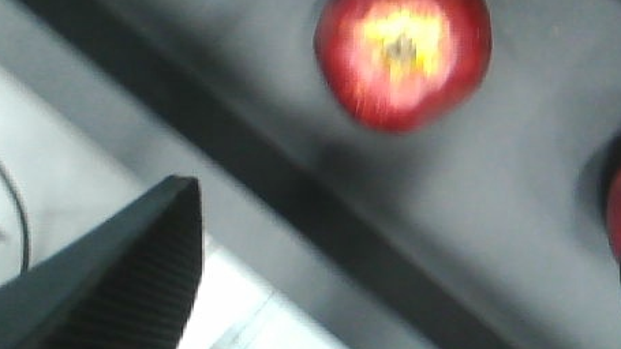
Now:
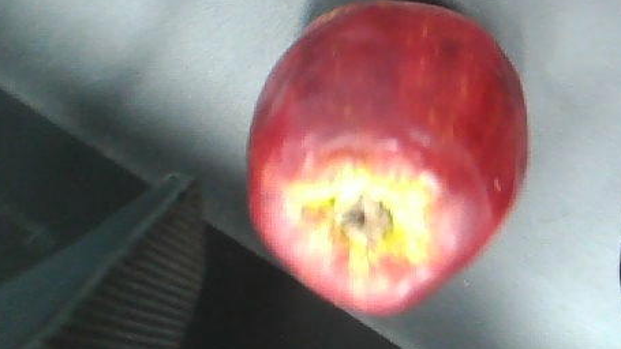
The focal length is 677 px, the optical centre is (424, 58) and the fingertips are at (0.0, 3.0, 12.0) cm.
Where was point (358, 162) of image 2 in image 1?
[402, 8]
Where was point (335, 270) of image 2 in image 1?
[382, 80]
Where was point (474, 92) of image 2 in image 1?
out of view
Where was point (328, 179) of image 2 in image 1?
[384, 17]
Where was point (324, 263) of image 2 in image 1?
[376, 75]
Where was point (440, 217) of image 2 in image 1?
[445, 47]
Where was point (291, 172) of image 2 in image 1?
[361, 16]
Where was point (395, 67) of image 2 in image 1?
out of view
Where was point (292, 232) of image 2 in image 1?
[359, 54]
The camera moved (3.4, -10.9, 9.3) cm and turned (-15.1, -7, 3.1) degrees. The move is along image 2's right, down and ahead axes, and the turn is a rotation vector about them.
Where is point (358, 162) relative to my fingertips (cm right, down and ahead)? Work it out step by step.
In image 1: (402, 8)
Lens distortion: small
With the camera's turn undone = (402, 8) rotated by (15.1, 7, -3.1) degrees = (479, -181)
Shift in y = -181 - 162 = -343 px
Pixels from centre = -181 - 58 = -239 px
Depth = (focal length * move down - pixels from centre * move ahead) / shift = (677 * (-10.9) - (-239) * 9.3) / (-343) = (-7379.3 - (-2222.7)) / (-343) = -5156.6 / (-343) = 15.0 cm
Right of the camera = (x - centre x) * depth / focal length = (358 - 424) * 15.0 / 677 = -1.5 cm
Down from the camera = (y - centre y) * depth / focal length = (162 - 58) * 15.0 / 677 = 2.3 cm
Offset = (right, down, depth) - fingertips = (-1.5, 2.3, 15.0) - (0.0, 3.0, 12.0) = (-1.5, -0.7, 3.0) cm
Would closing now pinch that exact spot? no
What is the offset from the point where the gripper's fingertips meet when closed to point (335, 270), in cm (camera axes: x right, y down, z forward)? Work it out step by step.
In image 1: (382, 80)
Lens distortion: small
With the camera's turn undone = (382, 80) rotated by (15.1, 7, -3.1) degrees = (462, -101)
Shift in y = -101 - 270 = -371 px
Pixels from centre = -101 - 58 = -159 px
Depth = (focal length * move down - pixels from centre * move ahead) / shift = (677 * (-10.9) - (-159) * 9.3) / (-371) = (-7379.3 - (-1478.7)) / (-371) = -5900.6 / (-371) = 15.9 cm
Right of the camera = (x - centre x) * depth / focal length = (335 - 424) * 15.9 / 677 = -2.1 cm
Down from the camera = (y - centre y) * depth / focal length = (270 - 58) * 15.9 / 677 = 5.0 cm
Offset = (right, down, depth) - fingertips = (-2.1, 5.0, 15.9) - (0.0, 3.0, 12.0) = (-2.1, 2.0, 3.9) cm
Would closing now pinch that exact spot? no
